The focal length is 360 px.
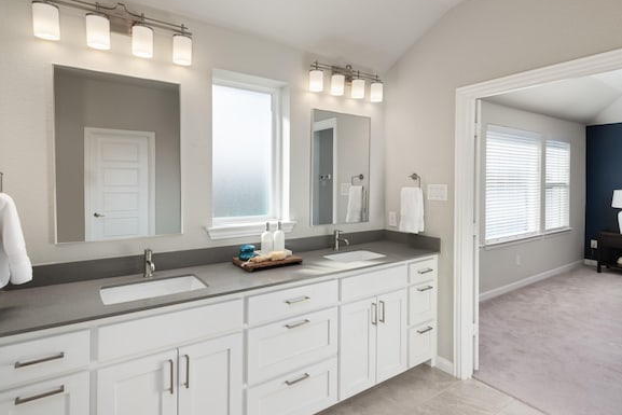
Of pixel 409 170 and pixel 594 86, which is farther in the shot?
pixel 594 86

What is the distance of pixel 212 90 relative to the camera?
7.65 ft

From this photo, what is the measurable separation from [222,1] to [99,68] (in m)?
0.79

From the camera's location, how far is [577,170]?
6.00 m

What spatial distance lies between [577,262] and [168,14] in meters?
6.84

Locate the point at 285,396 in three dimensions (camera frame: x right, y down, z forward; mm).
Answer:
(-140, 1012, 1913)

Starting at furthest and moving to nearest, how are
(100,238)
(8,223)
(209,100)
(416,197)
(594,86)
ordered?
(594,86)
(416,197)
(209,100)
(100,238)
(8,223)

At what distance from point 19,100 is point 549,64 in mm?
2796

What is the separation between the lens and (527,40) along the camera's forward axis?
2225 millimetres

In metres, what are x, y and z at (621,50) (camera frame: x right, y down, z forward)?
(1.54, -0.78, 1.85)

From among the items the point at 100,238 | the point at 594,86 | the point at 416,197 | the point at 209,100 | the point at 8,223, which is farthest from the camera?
the point at 594,86

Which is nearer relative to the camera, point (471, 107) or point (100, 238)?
point (100, 238)

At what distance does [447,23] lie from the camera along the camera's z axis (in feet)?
8.79

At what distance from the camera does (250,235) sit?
95.2 inches

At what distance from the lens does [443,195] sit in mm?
2718

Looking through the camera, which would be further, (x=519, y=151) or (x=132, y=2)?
(x=519, y=151)

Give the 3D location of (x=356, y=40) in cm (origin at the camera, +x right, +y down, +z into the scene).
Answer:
(34, -124, 272)

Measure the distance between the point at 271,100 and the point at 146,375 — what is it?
1928 mm

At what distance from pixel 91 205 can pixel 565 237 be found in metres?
6.42

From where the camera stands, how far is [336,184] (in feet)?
9.51

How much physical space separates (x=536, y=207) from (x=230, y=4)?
488 centimetres

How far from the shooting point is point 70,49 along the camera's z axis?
5.87 ft

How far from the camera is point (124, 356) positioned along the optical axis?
144 centimetres
